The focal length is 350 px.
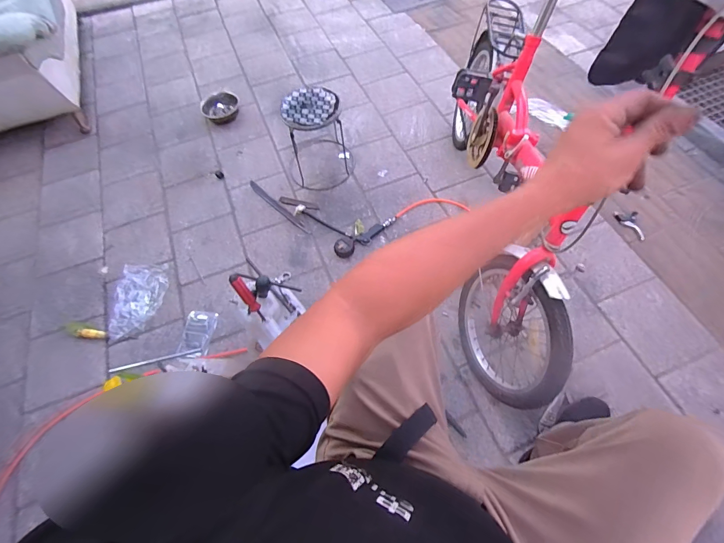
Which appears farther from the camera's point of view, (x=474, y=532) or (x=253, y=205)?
(x=253, y=205)

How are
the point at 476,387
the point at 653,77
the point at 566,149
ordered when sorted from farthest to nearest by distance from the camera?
the point at 476,387 → the point at 653,77 → the point at 566,149

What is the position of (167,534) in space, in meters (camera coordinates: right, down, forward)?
(-0.102, 0.138, 0.182)

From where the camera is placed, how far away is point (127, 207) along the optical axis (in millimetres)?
1423

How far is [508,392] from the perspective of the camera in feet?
2.887

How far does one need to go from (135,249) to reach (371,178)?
0.953 meters

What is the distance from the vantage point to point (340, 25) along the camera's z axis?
1919mm

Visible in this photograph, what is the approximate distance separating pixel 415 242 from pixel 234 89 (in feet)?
5.778

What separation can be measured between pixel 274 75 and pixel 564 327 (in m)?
1.746

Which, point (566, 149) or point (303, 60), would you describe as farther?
point (303, 60)

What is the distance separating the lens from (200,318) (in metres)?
1.160

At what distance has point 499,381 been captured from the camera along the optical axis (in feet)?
3.034

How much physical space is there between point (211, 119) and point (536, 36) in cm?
135.5

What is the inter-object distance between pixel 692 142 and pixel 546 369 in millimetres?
1240

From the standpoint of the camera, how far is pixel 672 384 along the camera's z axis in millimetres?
991

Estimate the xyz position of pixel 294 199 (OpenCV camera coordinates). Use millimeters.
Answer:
(-271, -289, 1390)

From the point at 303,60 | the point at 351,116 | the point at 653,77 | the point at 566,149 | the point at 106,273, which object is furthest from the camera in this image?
the point at 303,60

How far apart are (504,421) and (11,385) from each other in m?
1.479

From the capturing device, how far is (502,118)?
1.032 meters

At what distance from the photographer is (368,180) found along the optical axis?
140.9 centimetres

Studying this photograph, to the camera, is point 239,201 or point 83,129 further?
point 83,129

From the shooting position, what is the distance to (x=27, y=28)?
4.463 ft

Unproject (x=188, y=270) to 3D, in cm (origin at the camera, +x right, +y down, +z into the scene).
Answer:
(-62.1, -0.4, 124.7)
